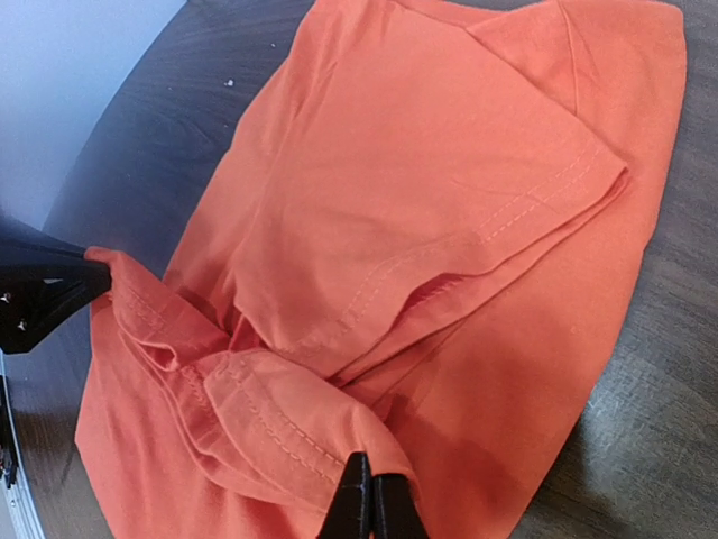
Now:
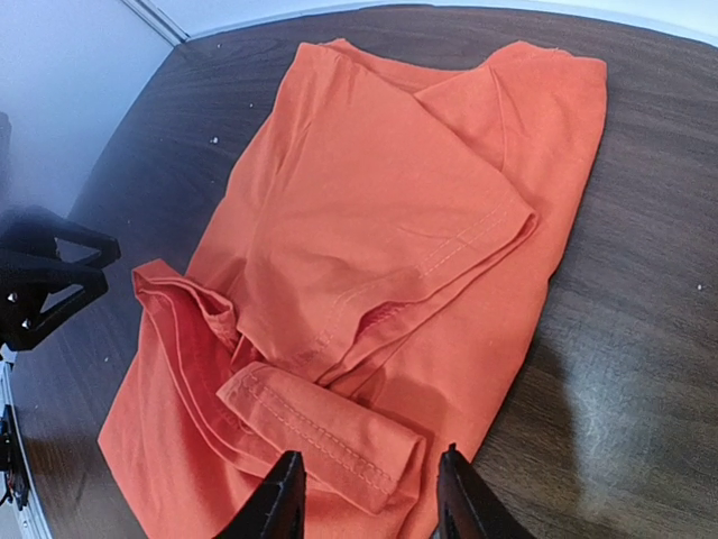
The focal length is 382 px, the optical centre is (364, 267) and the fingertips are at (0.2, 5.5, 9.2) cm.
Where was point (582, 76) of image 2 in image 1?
[660, 23]
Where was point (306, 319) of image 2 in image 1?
[325, 294]
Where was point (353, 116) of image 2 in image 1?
[390, 53]
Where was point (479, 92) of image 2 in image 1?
[545, 29]
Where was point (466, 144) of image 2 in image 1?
[533, 84]
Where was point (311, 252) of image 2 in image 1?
[336, 209]
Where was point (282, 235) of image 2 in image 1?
[299, 189]
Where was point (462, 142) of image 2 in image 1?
[529, 82]
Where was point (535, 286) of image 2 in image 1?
[628, 258]
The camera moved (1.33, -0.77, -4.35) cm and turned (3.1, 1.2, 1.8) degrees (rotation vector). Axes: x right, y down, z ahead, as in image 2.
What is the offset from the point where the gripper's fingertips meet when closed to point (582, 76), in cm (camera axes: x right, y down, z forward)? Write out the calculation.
Match in image 1: (660, 23)
Lens distortion: too large to triangulate
Estimated depth ≈ 16.5 cm
Right of the camera ≈ 11.8 cm
Down from the camera ≈ -10.3 cm
Offset = (right, down, depth) − fingertips = (11.8, -10.3, 16.5) − (0.2, 5.5, 9.2) = (11.6, -15.8, 7.3) cm
If I closed now, would that point be between the fingertips? no
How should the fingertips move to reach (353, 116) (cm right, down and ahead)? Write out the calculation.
Match in image 1: (390, 53)
Lens distortion: too large to triangulate
Estimated depth ≈ 23.1 cm
Right of the camera ≈ -0.7 cm
Down from the camera ≈ -9.7 cm
Offset = (right, down, depth) − fingertips = (-0.7, -9.7, 23.1) − (0.2, 5.5, 9.2) = (-0.9, -15.2, 13.9) cm
If I closed now, would that point be between the fingertips? no
